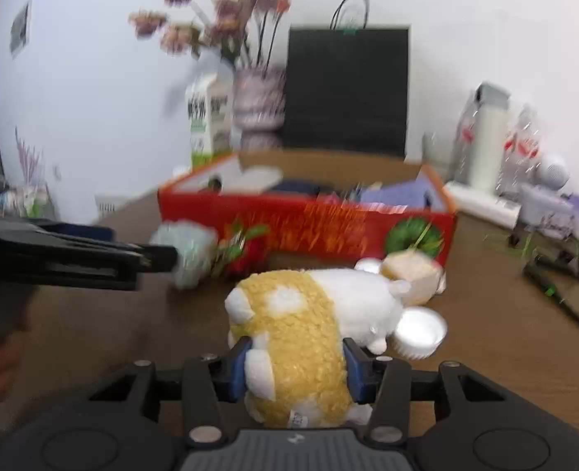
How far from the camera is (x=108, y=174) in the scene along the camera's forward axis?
1094mm

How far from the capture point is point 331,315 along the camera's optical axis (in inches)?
4.92

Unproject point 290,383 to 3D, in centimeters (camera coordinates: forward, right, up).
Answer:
(9.8, 0.0, -5.1)

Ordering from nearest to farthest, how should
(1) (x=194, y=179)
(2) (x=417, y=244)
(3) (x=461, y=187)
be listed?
(2) (x=417, y=244) < (1) (x=194, y=179) < (3) (x=461, y=187)

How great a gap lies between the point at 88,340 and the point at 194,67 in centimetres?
81.2

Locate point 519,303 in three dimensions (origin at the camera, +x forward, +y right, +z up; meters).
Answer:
(0.243, 0.234, -0.062)

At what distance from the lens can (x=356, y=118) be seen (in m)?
0.566

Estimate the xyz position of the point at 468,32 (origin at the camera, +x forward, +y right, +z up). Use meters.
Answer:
(0.473, 0.376, 0.454)

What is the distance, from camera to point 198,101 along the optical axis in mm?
603

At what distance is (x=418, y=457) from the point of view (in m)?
0.042

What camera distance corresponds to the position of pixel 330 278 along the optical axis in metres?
0.147

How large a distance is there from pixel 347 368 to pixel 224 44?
2.292ft

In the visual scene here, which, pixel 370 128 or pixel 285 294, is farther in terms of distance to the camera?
pixel 370 128

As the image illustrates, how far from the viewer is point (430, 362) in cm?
19.3

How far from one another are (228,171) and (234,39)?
0.294 meters

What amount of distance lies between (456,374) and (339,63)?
1.970 feet

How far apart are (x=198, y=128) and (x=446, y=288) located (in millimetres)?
583

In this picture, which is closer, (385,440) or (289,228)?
(385,440)

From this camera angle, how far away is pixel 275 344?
11.0 cm

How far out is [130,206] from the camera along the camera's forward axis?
52.0 cm

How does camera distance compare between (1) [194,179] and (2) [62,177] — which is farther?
(2) [62,177]

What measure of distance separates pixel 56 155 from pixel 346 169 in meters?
1.502

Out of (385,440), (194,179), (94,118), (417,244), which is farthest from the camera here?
(94,118)
